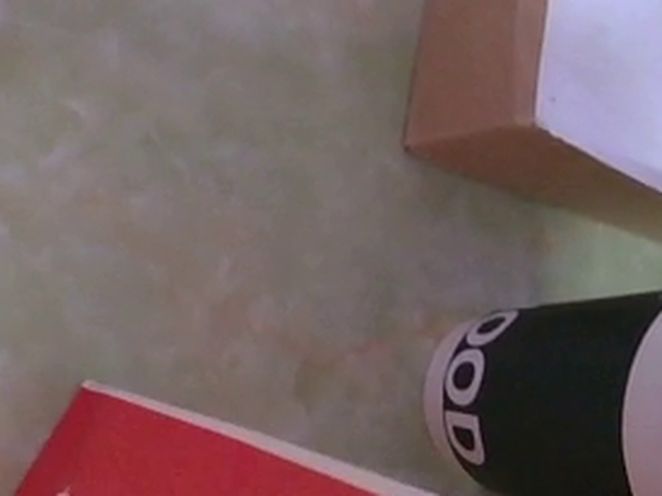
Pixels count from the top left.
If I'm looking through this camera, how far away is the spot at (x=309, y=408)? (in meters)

The spot at (x=309, y=408) sits about 0.325 meters away.

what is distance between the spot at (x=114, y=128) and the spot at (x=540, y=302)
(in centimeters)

Close to 18.7 centimeters.

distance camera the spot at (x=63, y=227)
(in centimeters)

27.8 centimeters.

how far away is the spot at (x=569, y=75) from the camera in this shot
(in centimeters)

Its depth is about 36.1 centimeters.

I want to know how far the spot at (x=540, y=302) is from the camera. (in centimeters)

Around 38.8 centimeters.

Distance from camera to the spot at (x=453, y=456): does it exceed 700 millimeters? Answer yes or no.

No.

